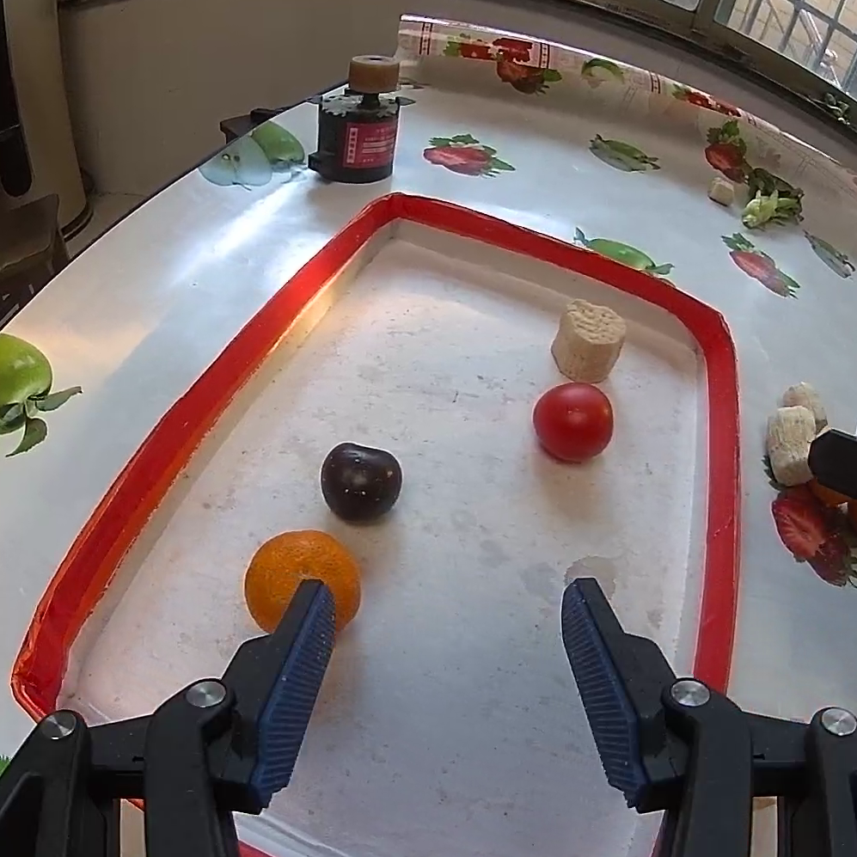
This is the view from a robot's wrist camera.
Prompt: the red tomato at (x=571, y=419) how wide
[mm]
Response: 32

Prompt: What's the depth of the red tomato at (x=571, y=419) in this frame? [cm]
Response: 20

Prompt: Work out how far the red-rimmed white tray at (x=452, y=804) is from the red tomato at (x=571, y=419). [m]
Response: 0.14

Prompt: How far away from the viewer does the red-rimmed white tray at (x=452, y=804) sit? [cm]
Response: 14

